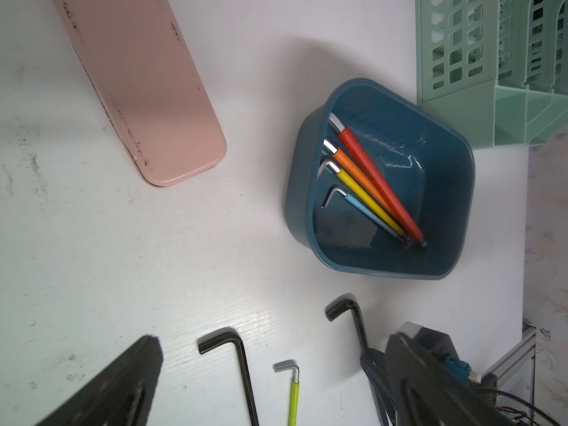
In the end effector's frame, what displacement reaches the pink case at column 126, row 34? Your fingertips get to the pink case if you move the hand 10.2 centimeters to the left, 11.5 centimeters up and 13.6 centimeters forward.
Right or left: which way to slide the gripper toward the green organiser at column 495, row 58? With the gripper as reference, the green organiser sits to the right.
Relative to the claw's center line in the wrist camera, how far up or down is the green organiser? Seen from the wrist camera, the green organiser sits off the gripper axis vertically, at 10.9 centimeters up.
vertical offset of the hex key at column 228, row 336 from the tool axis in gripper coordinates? The TCP, moving up or down in the end effector's frame to center on the hex key at column 228, row 336, needs to go 12.5 centimeters down.
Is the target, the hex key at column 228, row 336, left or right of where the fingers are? To bring the tool in line with the hex key at column 228, row 336, nudge it left.
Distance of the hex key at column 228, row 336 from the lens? The distance between the camera and the hex key at column 228, row 336 comes out to 23.8 centimeters.
